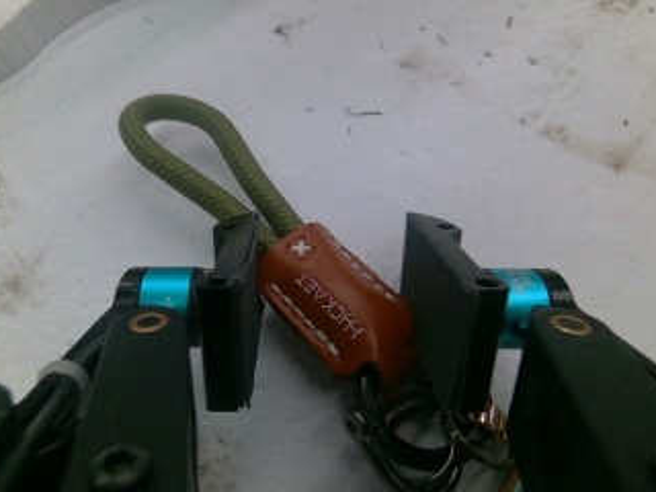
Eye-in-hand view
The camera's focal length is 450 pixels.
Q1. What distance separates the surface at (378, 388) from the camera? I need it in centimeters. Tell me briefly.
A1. The surface at (378, 388) is at a depth of 9.7 centimeters.

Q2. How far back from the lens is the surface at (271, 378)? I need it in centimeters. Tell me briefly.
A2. The camera is separated from the surface at (271, 378) by 10.4 centimeters.

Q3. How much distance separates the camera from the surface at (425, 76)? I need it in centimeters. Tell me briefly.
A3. From where the picture was taken, the surface at (425, 76) is about 15.0 centimeters away.

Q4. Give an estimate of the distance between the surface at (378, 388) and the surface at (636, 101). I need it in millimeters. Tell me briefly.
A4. As the crow flies, the surface at (378, 388) to the surface at (636, 101) is 118 millimeters.

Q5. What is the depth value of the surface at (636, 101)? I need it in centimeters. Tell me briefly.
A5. The surface at (636, 101) is at a depth of 14.0 centimeters.

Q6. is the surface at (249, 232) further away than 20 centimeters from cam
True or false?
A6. False.

